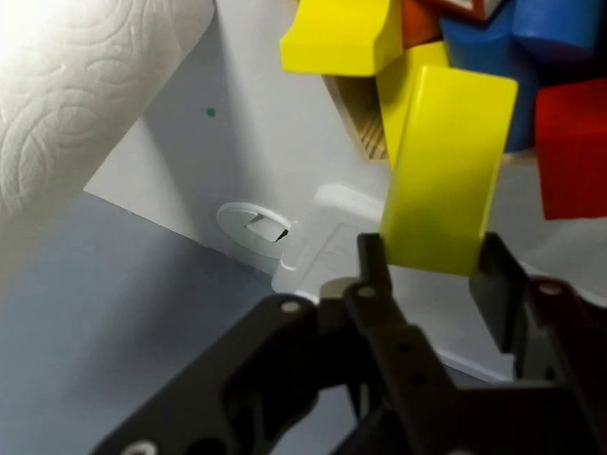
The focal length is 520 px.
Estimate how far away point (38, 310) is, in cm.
44.6
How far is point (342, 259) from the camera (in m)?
0.42
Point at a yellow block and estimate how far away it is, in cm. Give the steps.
Location: (460, 115)
Opposite edges: (423, 268), (468, 72)
Apparent size = sqrt((468 - 423)^2 + (268 - 72)^2) = 201 px
Real size ≈ 6.0 cm
Distance from the camera = focal length * real size / apparent size = 520 * 6.0 / 201 = 15.5 cm
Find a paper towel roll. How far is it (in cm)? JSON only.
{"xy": [40, 34], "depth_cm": 18.2}
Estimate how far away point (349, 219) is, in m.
0.36
